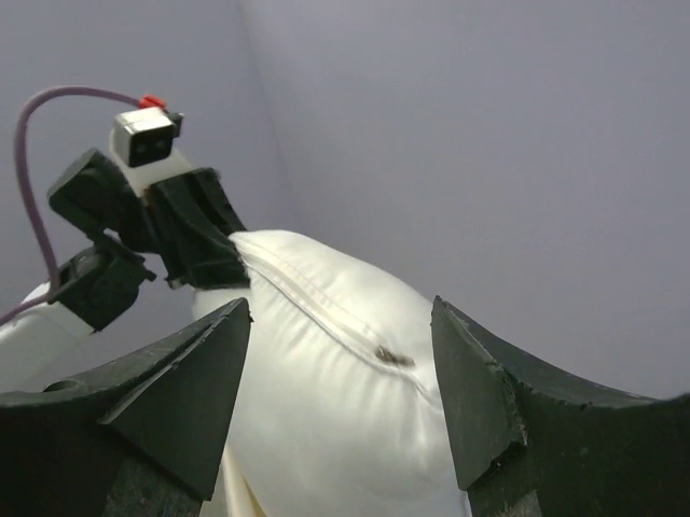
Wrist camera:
When the point at x=651, y=225 and the point at x=12, y=327 are compared by distance to the camera, the closer is the point at x=12, y=327.
Measured from the camera, the point at x=39, y=281 is 27 in away.
The estimated depth of the point at x=603, y=275 from the camera is 24 in.
The distance from the point at x=12, y=327 to the point at x=603, y=275 is 28 in.
The camera sees the point at x=549, y=284 at a depth of 27 in.
In the real scene, the point at x=39, y=281 and the point at x=549, y=284 are separated by 33 in, point to point.
As the crow flies, the point at x=44, y=180 to the point at x=307, y=320 is 25 in.
Of the point at x=44, y=180 and the point at x=307, y=320, the lower depth value goes to the point at x=307, y=320.
